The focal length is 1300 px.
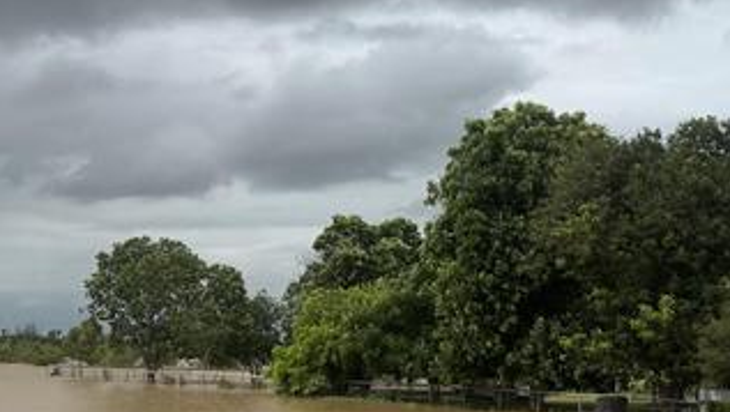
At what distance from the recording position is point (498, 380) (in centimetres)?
4987

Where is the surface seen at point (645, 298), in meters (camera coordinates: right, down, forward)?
(9.09, 2.98, 41.83)

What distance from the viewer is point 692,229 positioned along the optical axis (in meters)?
40.5

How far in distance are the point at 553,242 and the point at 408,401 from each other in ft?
45.7

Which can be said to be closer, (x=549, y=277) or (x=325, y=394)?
(x=549, y=277)

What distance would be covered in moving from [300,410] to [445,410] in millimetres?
5592

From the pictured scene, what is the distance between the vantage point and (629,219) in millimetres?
42386

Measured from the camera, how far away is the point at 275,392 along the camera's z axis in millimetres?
65095

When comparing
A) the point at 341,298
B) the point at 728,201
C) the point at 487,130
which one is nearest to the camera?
the point at 728,201

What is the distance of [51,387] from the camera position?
7334 cm

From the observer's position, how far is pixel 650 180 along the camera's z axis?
4240 cm

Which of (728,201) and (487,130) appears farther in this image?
(487,130)

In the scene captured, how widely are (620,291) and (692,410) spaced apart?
447 centimetres

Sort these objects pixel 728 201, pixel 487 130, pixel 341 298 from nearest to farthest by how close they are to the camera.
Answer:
pixel 728 201
pixel 487 130
pixel 341 298

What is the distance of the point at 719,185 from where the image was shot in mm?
40769

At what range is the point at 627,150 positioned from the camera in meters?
44.1

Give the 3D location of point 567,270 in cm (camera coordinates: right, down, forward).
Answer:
(705, 224, 4505)

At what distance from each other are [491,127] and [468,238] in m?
4.68

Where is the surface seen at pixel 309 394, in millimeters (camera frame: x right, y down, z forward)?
(-2548, 8759, 60668)

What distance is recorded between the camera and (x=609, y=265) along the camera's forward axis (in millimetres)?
43125

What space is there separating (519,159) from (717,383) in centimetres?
1299

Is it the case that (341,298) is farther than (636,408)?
Yes

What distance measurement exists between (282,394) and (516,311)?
18856 millimetres
